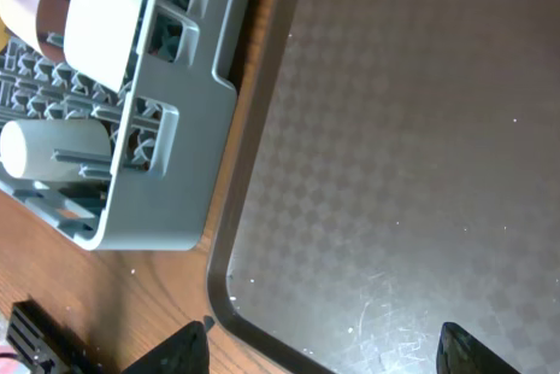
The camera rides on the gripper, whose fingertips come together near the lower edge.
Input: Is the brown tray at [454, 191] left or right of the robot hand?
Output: Right.
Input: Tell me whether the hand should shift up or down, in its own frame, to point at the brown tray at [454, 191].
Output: Down.
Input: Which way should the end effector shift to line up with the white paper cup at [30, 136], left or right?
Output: Left.
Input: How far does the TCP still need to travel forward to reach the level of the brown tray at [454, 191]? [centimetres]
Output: Approx. 17.5 centimetres.
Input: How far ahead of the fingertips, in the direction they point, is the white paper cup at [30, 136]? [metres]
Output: Approx. 0.300 metres.
